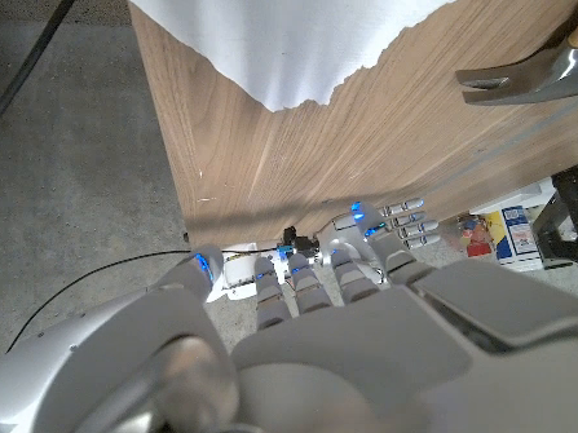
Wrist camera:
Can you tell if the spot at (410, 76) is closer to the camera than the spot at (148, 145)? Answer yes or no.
Yes

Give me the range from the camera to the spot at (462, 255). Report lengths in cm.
119.7

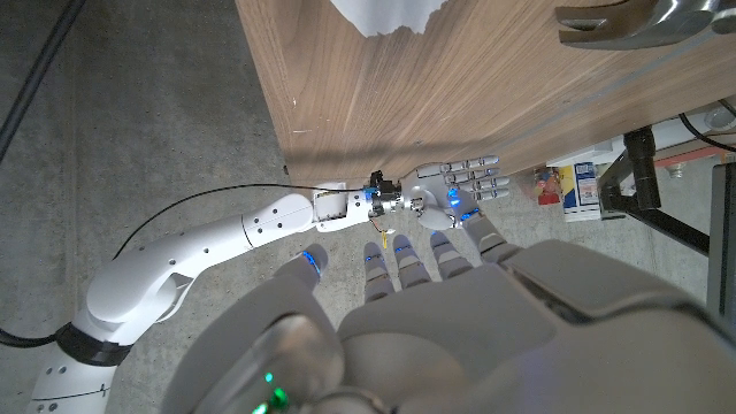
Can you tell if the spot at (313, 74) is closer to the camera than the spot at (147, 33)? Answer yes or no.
Yes

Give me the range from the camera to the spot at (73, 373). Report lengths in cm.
33.7

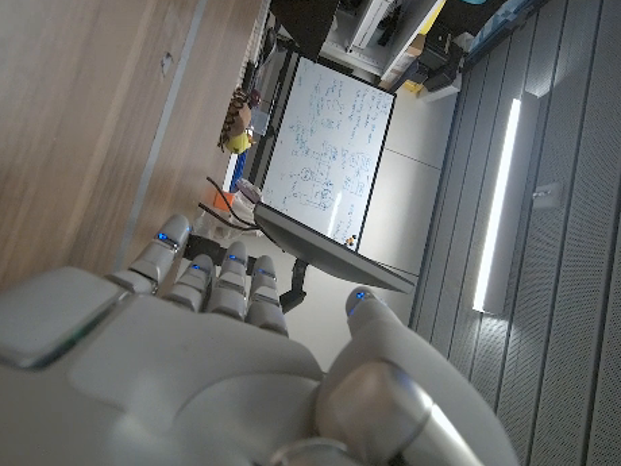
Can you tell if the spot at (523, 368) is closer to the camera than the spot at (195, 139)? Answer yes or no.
No

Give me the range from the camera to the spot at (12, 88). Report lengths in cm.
10.2

